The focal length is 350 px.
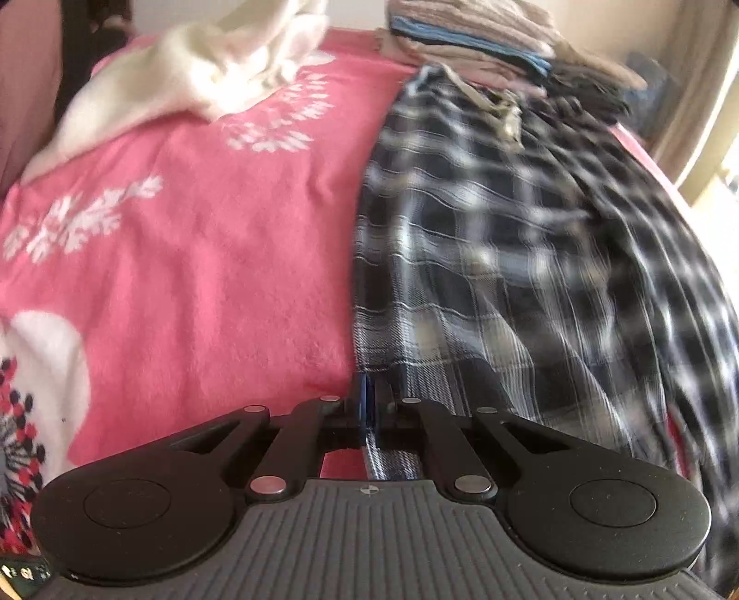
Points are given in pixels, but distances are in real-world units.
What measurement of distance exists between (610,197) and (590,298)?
0.167m

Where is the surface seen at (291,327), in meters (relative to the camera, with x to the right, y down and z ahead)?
(-0.039, 0.010, 0.172)

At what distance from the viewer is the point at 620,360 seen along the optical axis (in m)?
0.197

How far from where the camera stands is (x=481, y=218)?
0.239 metres

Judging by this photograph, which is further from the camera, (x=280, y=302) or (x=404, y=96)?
(x=404, y=96)

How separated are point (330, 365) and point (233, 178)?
0.159m

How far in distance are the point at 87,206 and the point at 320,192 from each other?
0.616 ft

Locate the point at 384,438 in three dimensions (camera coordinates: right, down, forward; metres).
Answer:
(0.005, 0.042, 0.106)

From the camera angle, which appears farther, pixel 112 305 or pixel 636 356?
pixel 636 356

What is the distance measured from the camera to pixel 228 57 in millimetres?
251

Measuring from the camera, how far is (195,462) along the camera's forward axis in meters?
0.064

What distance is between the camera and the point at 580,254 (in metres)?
0.245

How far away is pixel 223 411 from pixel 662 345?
0.309 meters

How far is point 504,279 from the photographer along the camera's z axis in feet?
0.694

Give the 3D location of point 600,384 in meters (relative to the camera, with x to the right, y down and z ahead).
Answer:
(0.149, 0.051, 0.184)

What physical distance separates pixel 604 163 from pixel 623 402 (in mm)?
336

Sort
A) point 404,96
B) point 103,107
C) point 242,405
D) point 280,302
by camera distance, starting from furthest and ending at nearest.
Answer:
1. point 404,96
2. point 103,107
3. point 280,302
4. point 242,405

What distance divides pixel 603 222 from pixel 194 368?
1.123ft

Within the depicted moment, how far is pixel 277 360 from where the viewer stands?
0.530 feet

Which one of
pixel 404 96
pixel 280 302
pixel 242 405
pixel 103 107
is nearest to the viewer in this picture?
pixel 242 405

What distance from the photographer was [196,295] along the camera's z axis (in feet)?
0.564

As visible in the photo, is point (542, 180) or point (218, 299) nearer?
point (218, 299)

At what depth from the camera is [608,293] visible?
0.227 metres
